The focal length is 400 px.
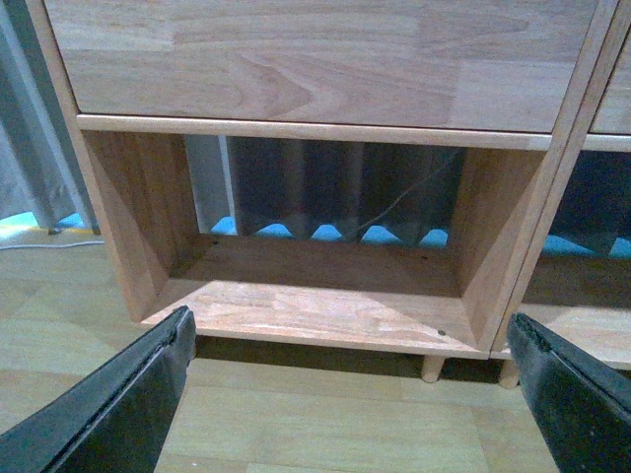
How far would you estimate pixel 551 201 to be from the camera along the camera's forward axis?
0.46 m

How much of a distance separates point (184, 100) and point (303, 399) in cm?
53.0

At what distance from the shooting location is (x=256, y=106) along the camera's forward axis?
43.8cm

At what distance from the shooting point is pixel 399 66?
0.40 metres

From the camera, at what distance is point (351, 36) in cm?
38.9

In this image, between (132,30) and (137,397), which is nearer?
(137,397)

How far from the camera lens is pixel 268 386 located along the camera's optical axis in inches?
28.63

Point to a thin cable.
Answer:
(395, 202)

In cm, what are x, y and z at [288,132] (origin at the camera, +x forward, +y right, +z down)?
(45.1, -3.1, -12.6)

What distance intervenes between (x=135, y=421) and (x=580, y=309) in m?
0.79

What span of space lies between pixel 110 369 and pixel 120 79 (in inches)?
17.99

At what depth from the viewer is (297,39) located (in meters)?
0.40

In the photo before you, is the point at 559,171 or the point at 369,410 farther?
the point at 369,410

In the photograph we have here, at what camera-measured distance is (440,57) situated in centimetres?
39.0

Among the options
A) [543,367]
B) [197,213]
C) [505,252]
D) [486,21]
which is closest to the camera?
[543,367]

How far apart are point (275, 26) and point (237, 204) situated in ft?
1.79

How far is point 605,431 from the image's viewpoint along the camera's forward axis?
72 millimetres

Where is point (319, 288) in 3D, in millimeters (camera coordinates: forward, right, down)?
(752, 9, 88)
